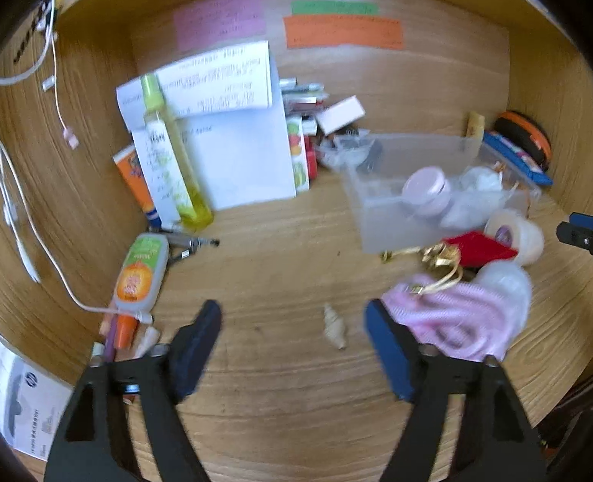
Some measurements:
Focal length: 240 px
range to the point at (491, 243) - 172 mm.
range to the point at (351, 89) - 342 mm.
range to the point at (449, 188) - 218 mm.
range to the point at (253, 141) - 277 mm.
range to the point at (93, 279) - 187 mm.
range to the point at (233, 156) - 288 mm.
